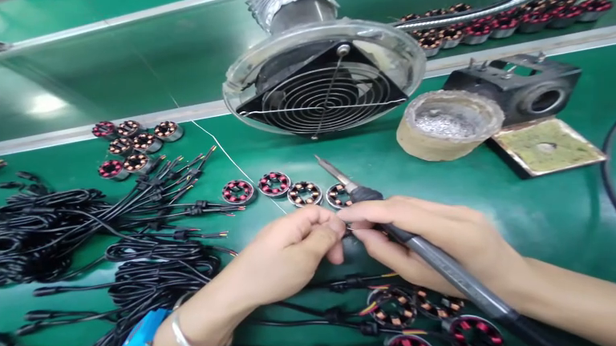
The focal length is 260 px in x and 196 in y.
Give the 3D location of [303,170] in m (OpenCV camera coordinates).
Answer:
(-0.006, -0.005, 0.306)

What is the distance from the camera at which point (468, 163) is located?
288 mm

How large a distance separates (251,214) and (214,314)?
131mm

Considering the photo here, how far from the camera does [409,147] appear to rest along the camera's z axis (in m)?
0.29

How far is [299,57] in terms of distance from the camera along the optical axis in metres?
0.19

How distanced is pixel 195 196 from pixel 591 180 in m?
0.41

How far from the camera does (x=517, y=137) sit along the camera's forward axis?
279mm

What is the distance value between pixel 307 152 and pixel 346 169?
55 mm

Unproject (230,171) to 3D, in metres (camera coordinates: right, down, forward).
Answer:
(-0.097, -0.002, 0.312)

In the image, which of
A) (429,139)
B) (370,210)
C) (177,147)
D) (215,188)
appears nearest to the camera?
(370,210)

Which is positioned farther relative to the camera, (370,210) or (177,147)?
(177,147)

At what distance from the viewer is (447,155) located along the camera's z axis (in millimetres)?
275

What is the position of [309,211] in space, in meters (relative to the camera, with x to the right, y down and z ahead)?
(0.001, 0.044, 0.228)

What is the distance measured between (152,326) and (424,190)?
0.28 m

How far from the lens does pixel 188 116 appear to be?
0.36m

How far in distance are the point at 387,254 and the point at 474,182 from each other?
0.496ft

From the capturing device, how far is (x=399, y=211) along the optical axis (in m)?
0.17

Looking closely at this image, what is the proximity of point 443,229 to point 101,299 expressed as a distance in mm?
331

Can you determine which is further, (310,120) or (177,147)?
(177,147)

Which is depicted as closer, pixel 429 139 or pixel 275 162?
pixel 429 139

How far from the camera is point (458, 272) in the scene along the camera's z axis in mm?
157

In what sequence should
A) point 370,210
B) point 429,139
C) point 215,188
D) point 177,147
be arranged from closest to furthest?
point 370,210 < point 429,139 < point 215,188 < point 177,147

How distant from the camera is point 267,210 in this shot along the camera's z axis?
0.945 ft
